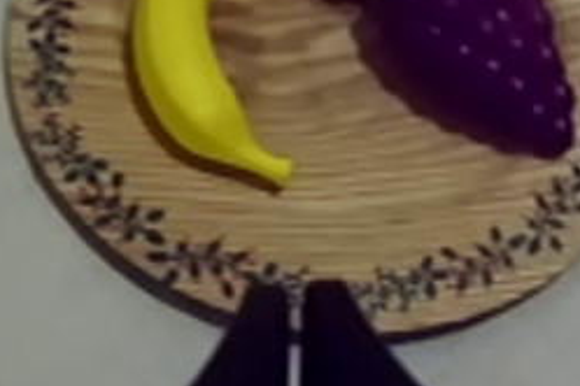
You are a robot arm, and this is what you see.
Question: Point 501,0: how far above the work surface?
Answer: It's 0.051m up.

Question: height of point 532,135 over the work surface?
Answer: It's 0.020m up.

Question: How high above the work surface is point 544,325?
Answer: Its height is 0.000m.

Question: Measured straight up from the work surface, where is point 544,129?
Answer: Its height is 0.024m.

